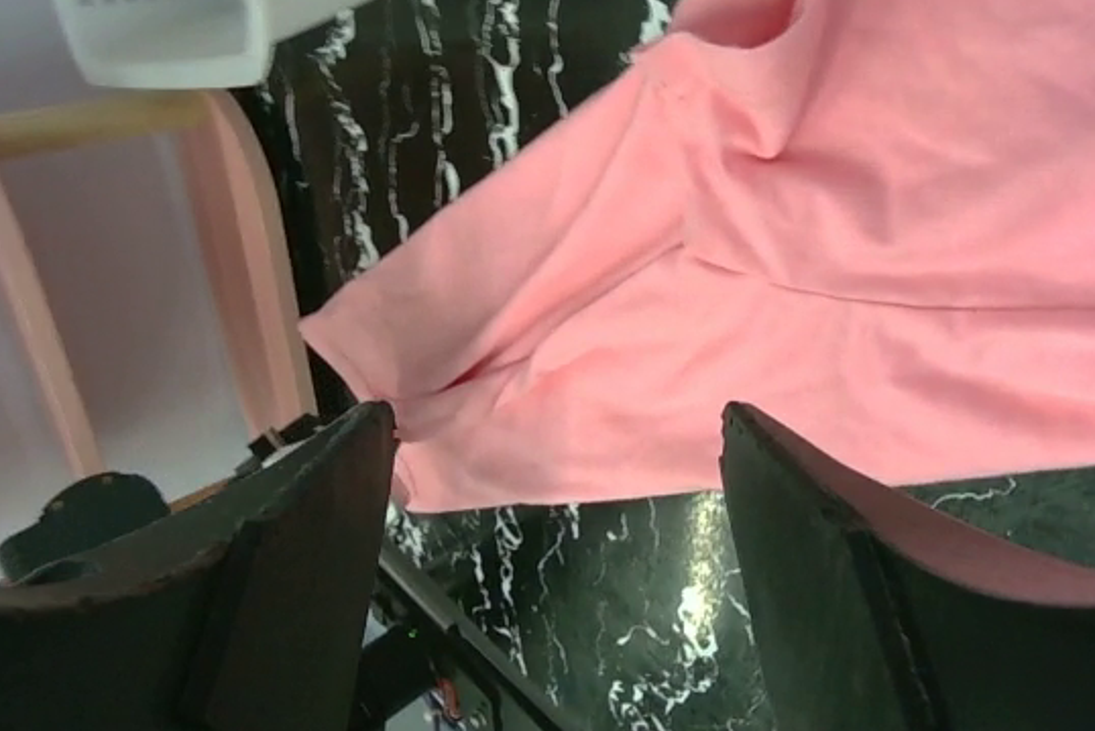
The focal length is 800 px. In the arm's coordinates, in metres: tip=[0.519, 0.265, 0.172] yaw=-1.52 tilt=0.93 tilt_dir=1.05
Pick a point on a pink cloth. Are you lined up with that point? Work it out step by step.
Pink cloth: at (886, 206)
Going straight down, the gripper lands at: (913, 241)
Error right in the image ≈ -0.010 m
Error up in the image ≈ 0.008 m
Image right, in the arm's axes = (cos(yaw), sin(yaw)) = (cos(-1.52), sin(-1.52)) = (0.051, -0.999)
Image up, in the arm's axes = (-sin(yaw), cos(yaw)) = (0.999, 0.051)
Move = error right × image right + error up × image up = -0.010 × (0.051, -0.999) + 0.008 × (0.999, 0.051) = (0.007, 0.010) m
Target = tip + move = (0.519, 0.265) + (0.007, 0.010) = (0.526, 0.275) m
Length of the move = √(0.007² + 0.010²) = 0.012 m
Lined up (within 0.02 m)? 0.012 < 0.02, so yes
